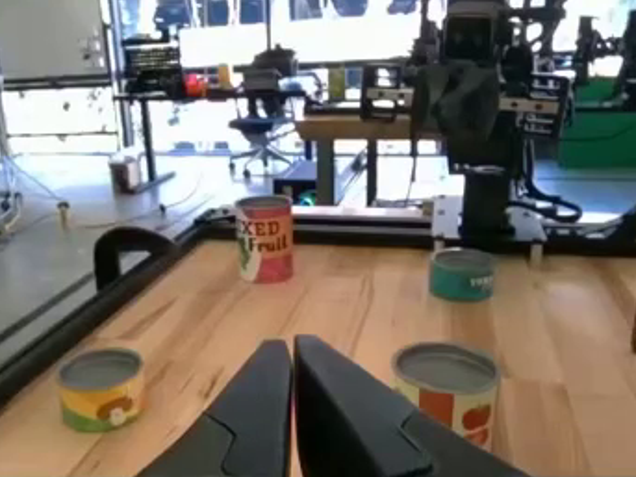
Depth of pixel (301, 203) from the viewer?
About 278.3 cm.
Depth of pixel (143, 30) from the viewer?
About 457.9 cm.
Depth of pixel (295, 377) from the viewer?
About 9.0 cm.
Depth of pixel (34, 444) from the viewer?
About 38.7 cm.
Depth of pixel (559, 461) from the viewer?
About 39.0 cm.
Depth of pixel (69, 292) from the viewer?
About 277.1 cm.
